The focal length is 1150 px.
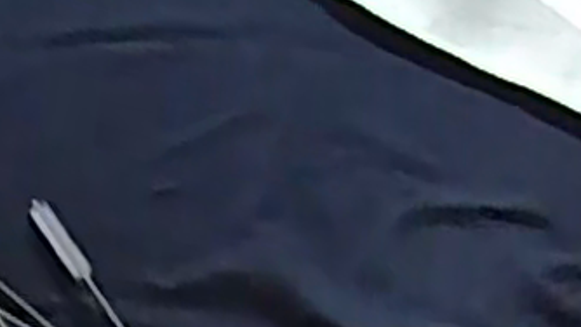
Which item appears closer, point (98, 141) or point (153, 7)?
point (98, 141)

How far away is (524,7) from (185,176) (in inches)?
12.23

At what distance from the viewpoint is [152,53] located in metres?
0.743

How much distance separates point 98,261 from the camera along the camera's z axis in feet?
1.940

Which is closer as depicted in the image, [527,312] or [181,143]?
[527,312]

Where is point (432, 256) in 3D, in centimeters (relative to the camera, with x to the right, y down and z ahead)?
(7.7, 5.0, 61.5)

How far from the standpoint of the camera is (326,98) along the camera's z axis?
2.316ft

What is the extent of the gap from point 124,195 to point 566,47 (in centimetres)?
33.4

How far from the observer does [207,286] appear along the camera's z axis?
0.582 meters

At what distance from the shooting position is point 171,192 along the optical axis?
2.081 ft

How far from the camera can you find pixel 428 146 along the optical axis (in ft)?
2.235

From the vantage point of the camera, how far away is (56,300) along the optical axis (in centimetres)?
57.5

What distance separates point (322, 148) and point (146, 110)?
10.8cm

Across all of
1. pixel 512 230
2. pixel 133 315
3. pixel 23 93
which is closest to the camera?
pixel 133 315

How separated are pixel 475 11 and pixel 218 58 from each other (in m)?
0.192

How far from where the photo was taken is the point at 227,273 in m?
0.586

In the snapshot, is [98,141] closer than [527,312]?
No

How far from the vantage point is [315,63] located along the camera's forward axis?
2.411 feet

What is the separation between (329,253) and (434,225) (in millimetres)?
63

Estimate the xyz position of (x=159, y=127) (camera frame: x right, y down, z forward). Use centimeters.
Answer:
(-7.6, -2.1, 68.3)

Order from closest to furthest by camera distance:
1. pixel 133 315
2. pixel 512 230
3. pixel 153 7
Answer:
pixel 133 315 < pixel 512 230 < pixel 153 7

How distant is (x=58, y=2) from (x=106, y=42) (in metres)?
0.061

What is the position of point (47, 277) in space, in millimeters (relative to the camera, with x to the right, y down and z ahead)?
(-121, 57, 588)
